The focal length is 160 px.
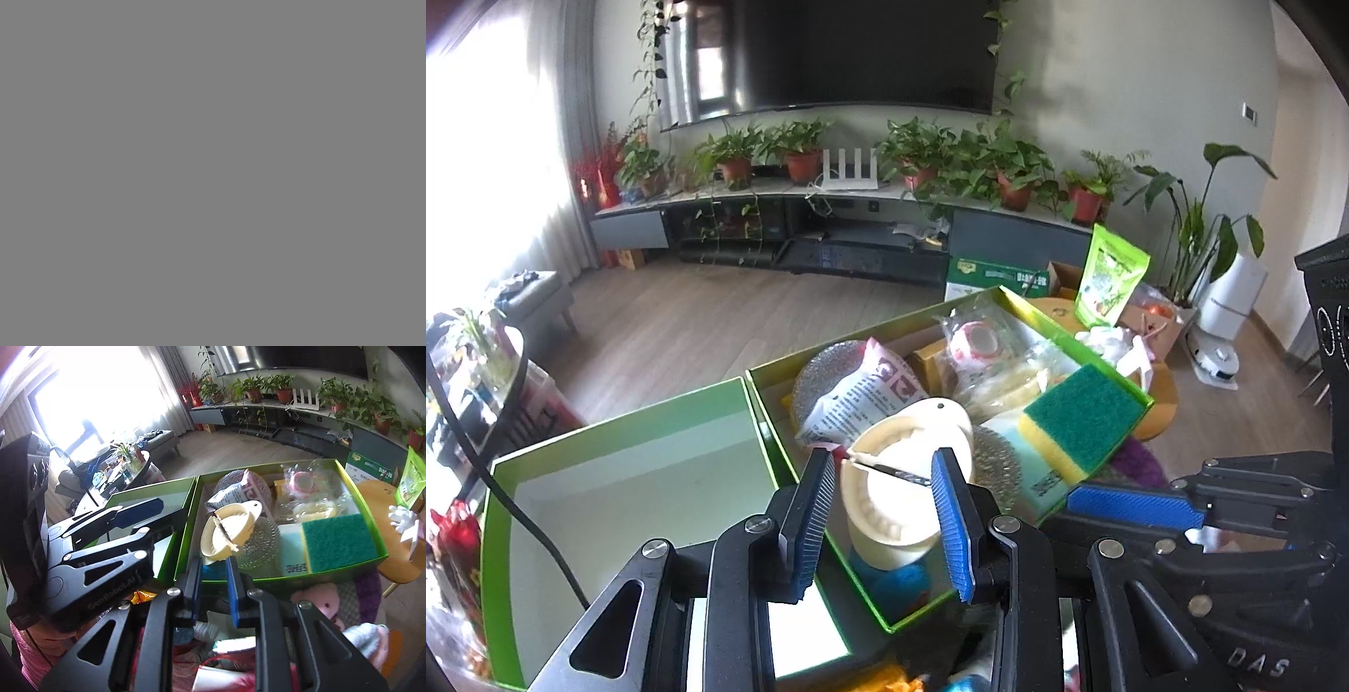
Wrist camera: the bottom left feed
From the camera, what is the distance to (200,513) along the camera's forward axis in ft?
0.874

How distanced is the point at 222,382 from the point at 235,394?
21.68 inches

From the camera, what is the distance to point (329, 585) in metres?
0.154

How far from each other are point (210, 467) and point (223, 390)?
3.430 feet

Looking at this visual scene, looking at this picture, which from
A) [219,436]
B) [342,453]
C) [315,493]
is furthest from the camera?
[219,436]

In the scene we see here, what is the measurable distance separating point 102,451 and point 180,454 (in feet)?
3.115

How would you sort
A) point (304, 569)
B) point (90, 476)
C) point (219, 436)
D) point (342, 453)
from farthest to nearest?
point (219, 436) > point (90, 476) > point (342, 453) > point (304, 569)

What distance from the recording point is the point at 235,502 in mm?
247

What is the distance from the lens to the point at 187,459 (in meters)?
1.741

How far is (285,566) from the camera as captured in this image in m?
0.185

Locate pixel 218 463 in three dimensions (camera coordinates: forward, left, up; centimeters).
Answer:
(148.6, -3.4, 52.9)

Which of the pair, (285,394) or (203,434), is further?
(203,434)

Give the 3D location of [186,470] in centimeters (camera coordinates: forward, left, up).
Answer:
(158.0, 27.9, 49.0)

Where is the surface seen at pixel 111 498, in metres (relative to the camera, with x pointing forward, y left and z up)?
(0.386, 0.283, 0.060)

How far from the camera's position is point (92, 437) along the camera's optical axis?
1.659 m

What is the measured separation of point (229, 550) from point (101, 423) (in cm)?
261.2

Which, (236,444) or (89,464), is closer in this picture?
(89,464)

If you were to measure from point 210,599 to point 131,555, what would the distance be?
0.169 meters

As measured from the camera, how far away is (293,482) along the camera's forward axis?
226 mm

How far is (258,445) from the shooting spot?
147.7 cm

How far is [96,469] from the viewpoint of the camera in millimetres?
1181

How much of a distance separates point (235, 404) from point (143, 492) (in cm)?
159.5

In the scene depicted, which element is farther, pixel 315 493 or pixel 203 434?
pixel 203 434
